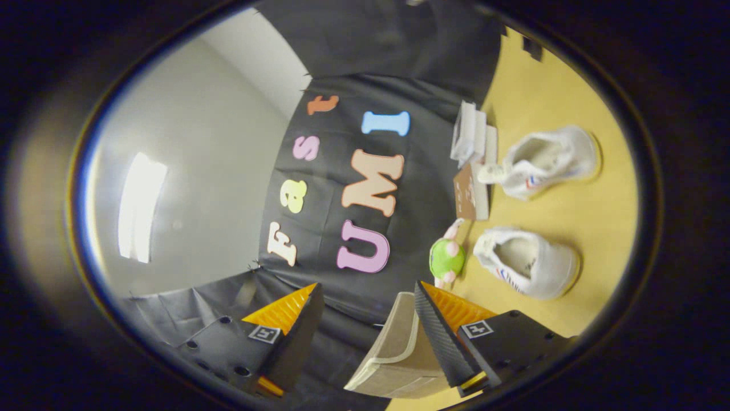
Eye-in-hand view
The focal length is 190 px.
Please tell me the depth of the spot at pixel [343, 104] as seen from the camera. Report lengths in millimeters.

1090 millimetres

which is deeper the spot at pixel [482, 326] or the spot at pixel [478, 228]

the spot at pixel [478, 228]

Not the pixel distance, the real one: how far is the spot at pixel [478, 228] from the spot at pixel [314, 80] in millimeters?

1619 millimetres

